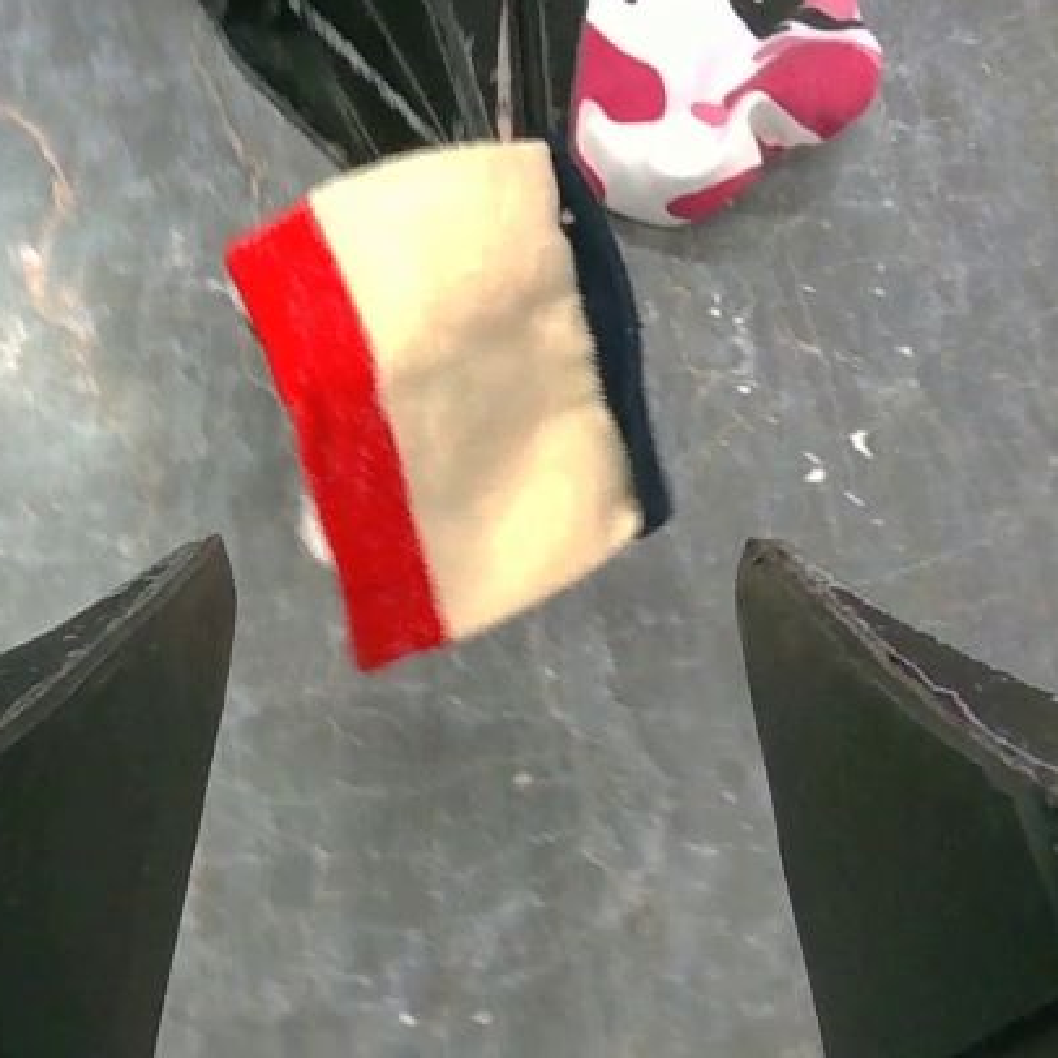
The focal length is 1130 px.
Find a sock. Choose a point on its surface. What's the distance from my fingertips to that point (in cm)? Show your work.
Where the fingertips would meet: at (485, 563), depth ≈ 15.0 cm
Sock: at (431, 287), depth ≈ 17.2 cm
Forward = object depth - fingertip depth = 17.2 - 15.0 = 2.2 cm
Right of the fingertips ≈ -0.9 cm
Down from the fingertips ≈ -3.9 cm
Total distance = √(forward² + right² + down²) = √(2.2² + (-0.9)² + (-3.9)²) = 4.6 cm
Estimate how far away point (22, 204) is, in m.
0.369
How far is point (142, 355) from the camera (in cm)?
36.8
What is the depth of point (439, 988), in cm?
34.9
